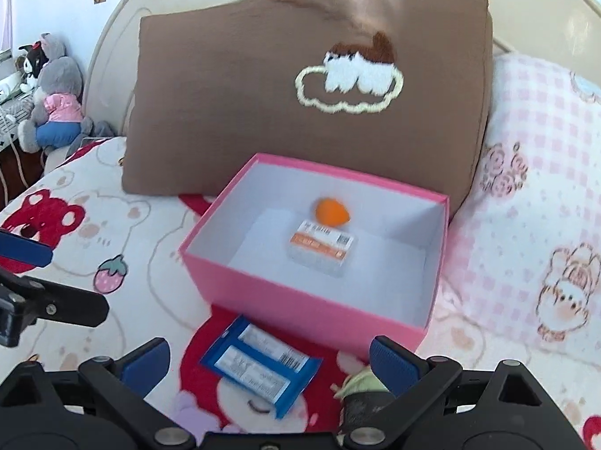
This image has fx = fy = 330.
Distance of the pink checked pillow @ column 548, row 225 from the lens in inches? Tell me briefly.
That's 11.4 inches.
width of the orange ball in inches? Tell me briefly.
I'd estimate 2.0 inches.
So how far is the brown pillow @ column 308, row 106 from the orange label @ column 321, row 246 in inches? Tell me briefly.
About 7.4 inches, straight-line.
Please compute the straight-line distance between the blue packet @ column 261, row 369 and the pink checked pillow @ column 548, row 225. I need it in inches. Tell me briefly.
It's about 15.1 inches.
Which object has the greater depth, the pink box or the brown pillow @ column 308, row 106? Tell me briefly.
The more distant is the brown pillow.
